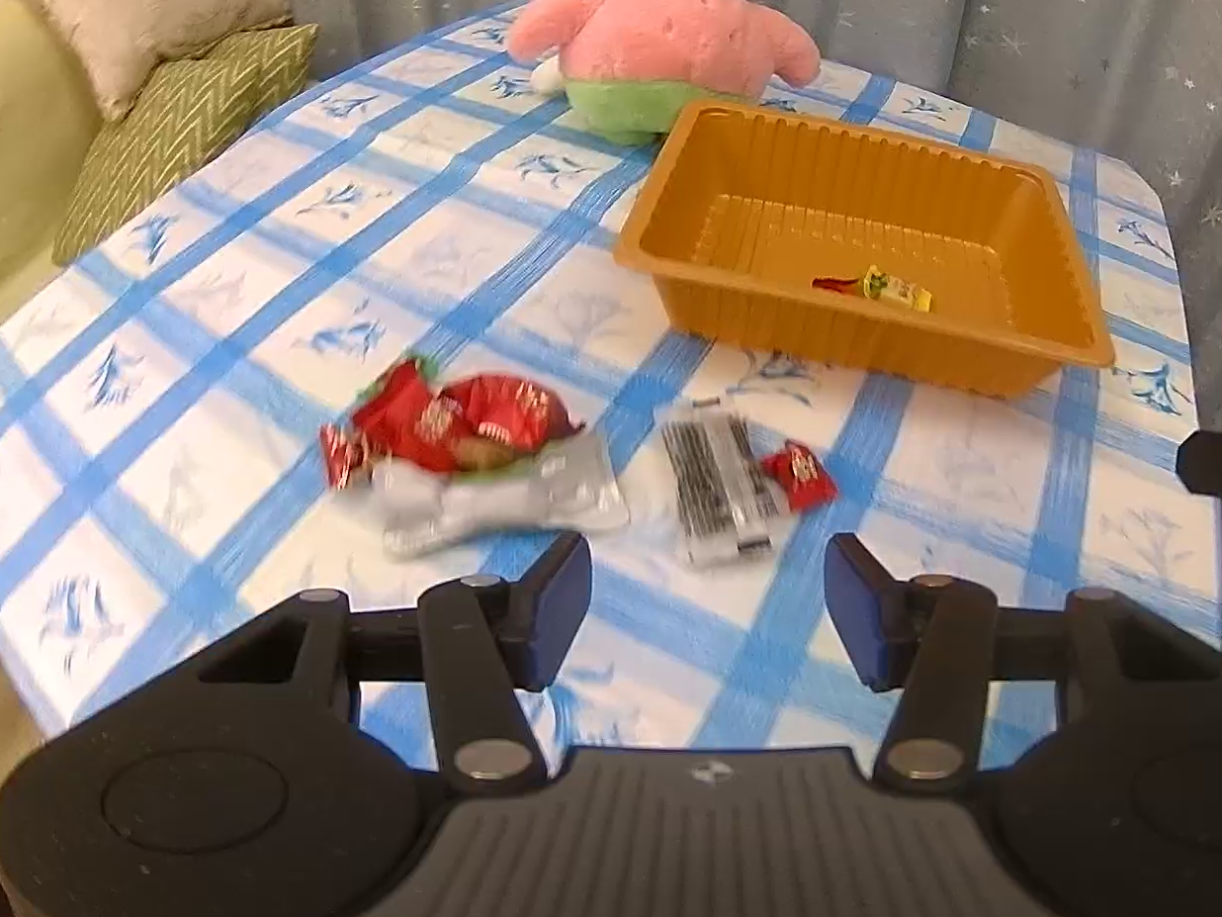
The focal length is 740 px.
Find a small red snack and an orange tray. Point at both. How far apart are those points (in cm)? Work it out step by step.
Small red snack: at (799, 475), depth ≈ 35.0 cm
Orange tray: at (1006, 361), depth ≈ 38.4 cm
Difference across the image ≈ 13.2 cm
Depth difference = 38.4 − 35.0 = 3.4 cm
Distance = √(difference across the image² + depth difference²) = √(13.2² + 3.4²) = 13.6 cm
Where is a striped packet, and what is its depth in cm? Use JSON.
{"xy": [715, 480], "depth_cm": 33.6}
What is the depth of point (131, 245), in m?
0.44
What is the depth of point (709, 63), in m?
0.51
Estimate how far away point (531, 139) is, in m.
0.58
